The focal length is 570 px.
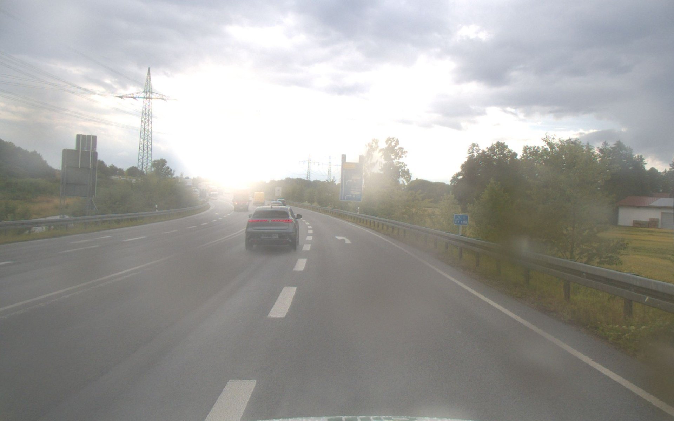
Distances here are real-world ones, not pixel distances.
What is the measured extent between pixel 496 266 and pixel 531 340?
343 inches

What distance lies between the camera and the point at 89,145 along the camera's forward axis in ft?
116

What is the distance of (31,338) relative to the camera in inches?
262

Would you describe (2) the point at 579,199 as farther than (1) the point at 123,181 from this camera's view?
No

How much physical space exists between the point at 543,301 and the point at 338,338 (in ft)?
14.9

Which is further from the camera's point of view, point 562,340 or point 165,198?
point 165,198

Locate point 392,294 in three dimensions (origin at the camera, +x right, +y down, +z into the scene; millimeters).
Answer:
(893, 1478, 10100)

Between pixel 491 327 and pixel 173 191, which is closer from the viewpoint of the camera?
pixel 491 327

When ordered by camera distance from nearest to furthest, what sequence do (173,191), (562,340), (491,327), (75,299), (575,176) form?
1. (562,340)
2. (491,327)
3. (75,299)
4. (575,176)
5. (173,191)

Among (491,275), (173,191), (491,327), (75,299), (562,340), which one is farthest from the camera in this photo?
(173,191)

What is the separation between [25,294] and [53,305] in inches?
53.4

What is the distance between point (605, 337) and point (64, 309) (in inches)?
296

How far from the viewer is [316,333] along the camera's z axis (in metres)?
7.01

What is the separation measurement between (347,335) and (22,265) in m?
11.0

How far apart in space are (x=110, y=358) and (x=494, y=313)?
5277 mm

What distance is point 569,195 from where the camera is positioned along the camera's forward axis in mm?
25809

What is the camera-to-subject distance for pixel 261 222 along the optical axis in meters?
18.4

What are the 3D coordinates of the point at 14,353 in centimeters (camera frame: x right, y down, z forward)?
(-339, 144, 585)

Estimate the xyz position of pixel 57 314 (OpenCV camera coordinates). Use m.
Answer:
(-4.13, 1.49, 8.22)

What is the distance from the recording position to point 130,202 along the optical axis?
56662mm

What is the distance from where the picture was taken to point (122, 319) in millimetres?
7764

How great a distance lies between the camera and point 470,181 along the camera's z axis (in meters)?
19.7

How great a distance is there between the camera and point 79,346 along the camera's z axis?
20.6 ft
